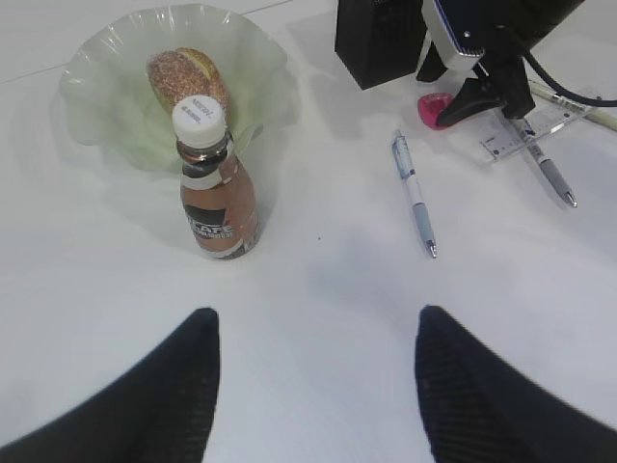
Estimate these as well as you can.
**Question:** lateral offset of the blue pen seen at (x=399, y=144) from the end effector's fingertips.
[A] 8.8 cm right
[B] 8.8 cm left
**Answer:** A

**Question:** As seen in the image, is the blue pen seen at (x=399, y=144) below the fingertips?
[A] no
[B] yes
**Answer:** A

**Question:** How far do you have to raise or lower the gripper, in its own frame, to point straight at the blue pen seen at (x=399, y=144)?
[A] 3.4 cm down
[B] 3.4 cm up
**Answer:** A

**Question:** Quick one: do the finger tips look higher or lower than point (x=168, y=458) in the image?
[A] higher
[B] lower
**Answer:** A

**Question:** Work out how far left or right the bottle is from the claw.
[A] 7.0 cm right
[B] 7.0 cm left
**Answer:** B

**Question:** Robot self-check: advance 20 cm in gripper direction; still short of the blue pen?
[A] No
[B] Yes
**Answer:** B

